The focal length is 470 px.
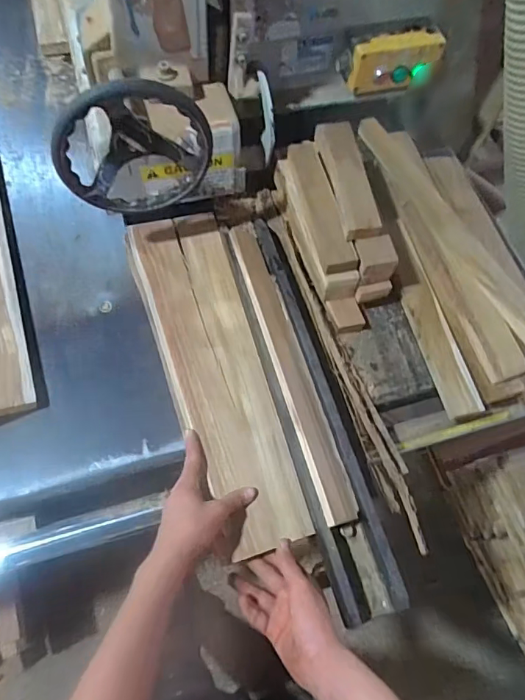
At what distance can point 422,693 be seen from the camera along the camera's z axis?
4.035 feet

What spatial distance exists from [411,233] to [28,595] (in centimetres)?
127.3

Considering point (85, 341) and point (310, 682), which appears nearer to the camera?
point (310, 682)

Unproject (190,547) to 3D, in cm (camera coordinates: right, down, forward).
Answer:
(-7.7, 21.0, 50.2)

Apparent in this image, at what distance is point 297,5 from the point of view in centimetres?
68.1

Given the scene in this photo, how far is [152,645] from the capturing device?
43.3 centimetres

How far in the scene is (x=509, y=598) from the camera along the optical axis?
1142 mm

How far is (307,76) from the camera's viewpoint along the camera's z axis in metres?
0.80

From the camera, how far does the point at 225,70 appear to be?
0.70 meters

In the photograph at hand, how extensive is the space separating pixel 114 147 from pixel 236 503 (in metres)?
0.47

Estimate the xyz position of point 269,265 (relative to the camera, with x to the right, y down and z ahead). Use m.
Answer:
(0.011, -0.131, 0.735)

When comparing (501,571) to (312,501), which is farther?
(501,571)

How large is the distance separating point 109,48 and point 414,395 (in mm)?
644

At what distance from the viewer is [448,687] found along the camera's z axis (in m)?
1.22

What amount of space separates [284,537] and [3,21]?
112.0cm

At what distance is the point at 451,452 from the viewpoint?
136.7cm

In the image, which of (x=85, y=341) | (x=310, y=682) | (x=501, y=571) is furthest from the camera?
(x=501, y=571)

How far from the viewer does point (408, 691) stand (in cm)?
123.2

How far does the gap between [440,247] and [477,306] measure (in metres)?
0.12

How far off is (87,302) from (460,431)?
60.8 centimetres

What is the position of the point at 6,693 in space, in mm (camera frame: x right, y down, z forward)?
(-644, 862, 1187)

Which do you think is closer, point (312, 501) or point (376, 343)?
point (312, 501)

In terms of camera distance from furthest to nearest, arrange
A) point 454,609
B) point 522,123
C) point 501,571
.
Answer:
point 454,609 > point 501,571 > point 522,123
